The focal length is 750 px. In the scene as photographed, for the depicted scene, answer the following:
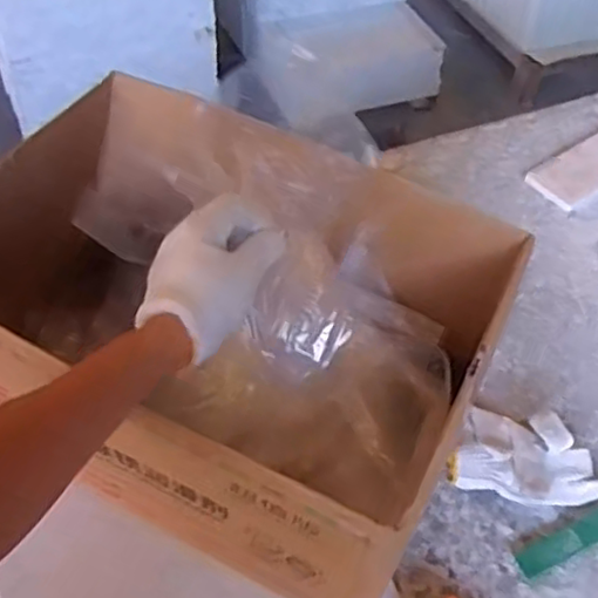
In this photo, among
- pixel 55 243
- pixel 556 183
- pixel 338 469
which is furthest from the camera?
pixel 556 183

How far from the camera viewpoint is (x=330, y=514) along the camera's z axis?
1.511 ft

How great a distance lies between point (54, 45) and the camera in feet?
5.579

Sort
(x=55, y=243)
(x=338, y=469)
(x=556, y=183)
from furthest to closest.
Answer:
1. (x=556, y=183)
2. (x=55, y=243)
3. (x=338, y=469)

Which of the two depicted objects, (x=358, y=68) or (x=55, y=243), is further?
(x=358, y=68)

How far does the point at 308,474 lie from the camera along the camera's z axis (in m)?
0.649

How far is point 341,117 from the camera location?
2.161m

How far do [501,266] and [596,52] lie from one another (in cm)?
224.7

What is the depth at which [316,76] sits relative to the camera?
2.183 metres

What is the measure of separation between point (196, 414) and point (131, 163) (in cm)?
21.9

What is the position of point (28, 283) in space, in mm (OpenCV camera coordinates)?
(-260, -15, 726)

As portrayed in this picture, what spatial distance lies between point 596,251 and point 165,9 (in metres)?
1.200

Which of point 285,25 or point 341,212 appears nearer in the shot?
point 341,212

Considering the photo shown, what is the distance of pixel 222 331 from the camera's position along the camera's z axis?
0.492 meters

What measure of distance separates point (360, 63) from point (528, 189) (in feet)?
4.268

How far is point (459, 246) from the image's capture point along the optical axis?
24.97 inches

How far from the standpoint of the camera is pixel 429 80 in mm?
2162

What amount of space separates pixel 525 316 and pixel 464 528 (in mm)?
282

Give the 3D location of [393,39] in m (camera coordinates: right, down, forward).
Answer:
(0.267, -0.733, 2.144)

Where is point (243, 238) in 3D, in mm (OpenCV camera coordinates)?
(-40, -43, 542)

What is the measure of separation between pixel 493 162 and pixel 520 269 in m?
0.461

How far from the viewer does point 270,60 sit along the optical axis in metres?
2.213
